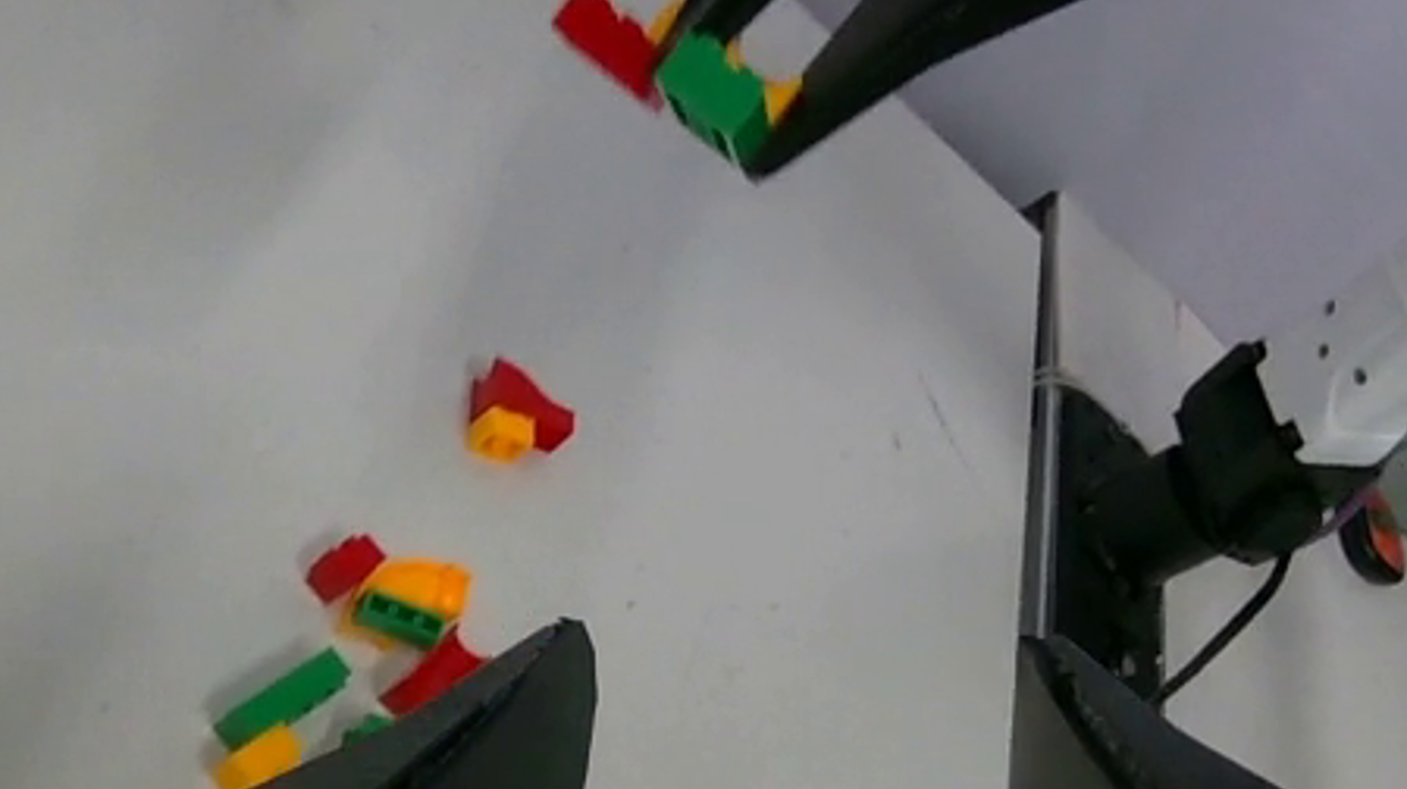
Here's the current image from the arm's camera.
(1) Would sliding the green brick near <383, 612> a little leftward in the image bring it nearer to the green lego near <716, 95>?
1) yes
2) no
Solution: 2)
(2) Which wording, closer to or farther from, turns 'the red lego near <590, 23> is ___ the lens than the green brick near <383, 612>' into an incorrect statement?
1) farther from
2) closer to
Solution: 1)
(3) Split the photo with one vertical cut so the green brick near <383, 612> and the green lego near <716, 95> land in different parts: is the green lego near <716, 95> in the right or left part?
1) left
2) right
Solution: 2)
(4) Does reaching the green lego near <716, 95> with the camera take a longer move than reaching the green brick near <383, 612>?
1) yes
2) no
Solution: 2)
